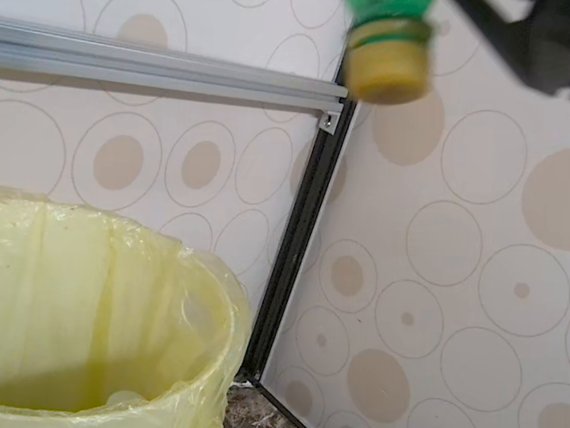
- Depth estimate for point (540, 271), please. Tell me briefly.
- From where the picture was taken, point (540, 271) is about 61.9cm away.
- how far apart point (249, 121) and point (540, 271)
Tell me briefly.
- A straight line from point (249, 121) to point (540, 271) would be 38.8cm long.
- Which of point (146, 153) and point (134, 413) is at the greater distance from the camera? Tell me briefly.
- Of the pair point (146, 153) and point (134, 413), the one farther out is point (146, 153).
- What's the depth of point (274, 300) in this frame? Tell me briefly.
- Point (274, 300) appears at a camera distance of 85.8cm.
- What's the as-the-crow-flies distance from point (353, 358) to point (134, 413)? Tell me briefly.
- Point (134, 413) lies at a distance from point (353, 358) of about 55.1cm.
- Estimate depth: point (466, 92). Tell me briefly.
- The estimated depth of point (466, 92) from the camera is 67.0cm.
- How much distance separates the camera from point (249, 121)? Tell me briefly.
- Point (249, 121) lies at roughly 68.1cm from the camera.
